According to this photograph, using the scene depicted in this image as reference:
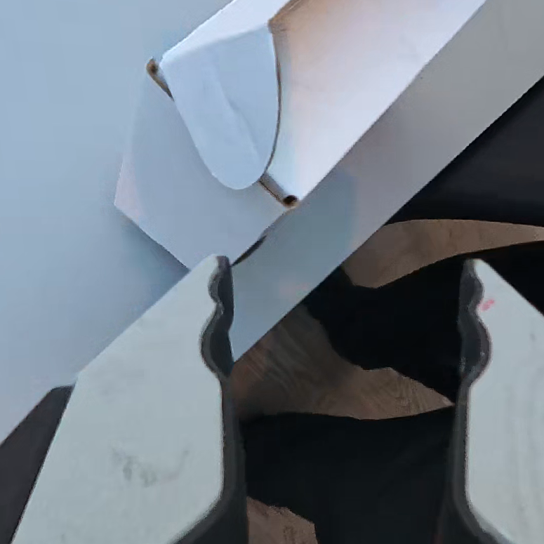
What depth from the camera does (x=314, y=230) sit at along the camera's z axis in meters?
0.302

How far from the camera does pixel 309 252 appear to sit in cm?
30.1

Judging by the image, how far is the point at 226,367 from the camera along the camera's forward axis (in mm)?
110

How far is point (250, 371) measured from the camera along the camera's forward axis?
3.478 ft

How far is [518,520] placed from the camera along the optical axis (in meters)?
0.064
